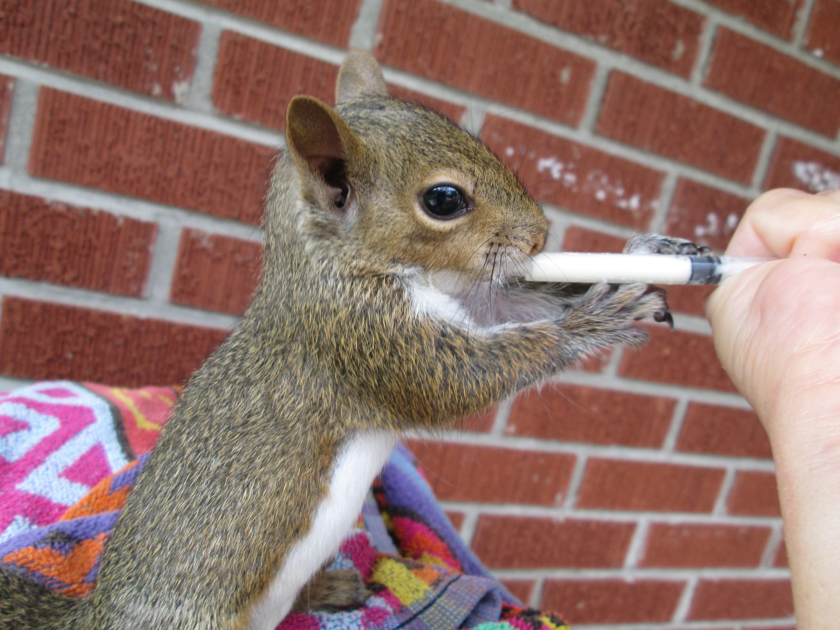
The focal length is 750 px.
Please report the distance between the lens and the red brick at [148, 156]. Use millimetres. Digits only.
490
